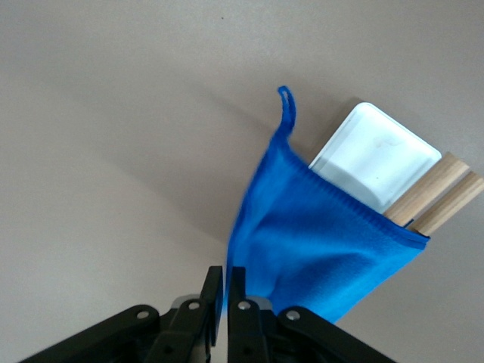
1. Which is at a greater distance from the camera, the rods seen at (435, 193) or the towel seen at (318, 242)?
The towel
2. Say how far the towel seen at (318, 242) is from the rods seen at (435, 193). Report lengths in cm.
8.3 cm
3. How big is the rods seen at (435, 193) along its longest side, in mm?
55 mm
